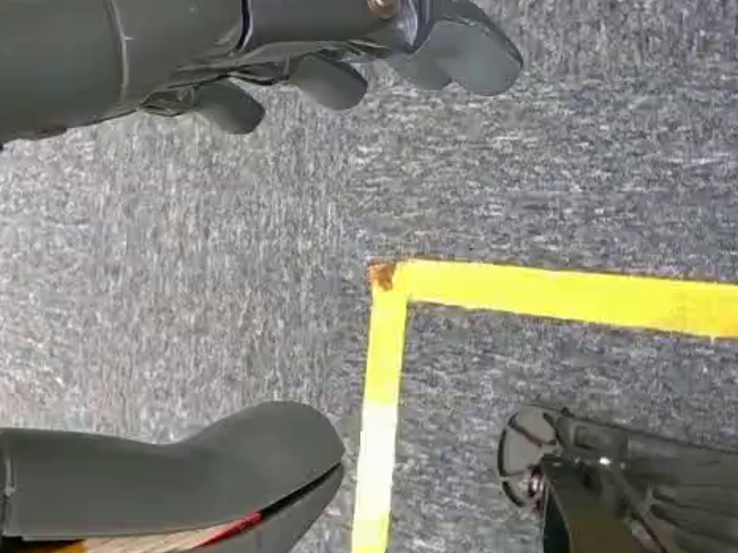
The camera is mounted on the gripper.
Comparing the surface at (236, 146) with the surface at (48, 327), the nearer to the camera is the surface at (236, 146).
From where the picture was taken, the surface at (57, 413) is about 101 centimeters away.
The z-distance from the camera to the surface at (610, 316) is 59 centimeters.
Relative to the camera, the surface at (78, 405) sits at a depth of 98 centimeters.
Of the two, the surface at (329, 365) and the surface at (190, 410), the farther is the surface at (190, 410).
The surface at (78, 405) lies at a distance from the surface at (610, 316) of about 75 centimeters.
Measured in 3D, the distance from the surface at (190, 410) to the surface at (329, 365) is 23 centimeters.
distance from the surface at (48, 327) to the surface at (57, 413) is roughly 13 centimeters
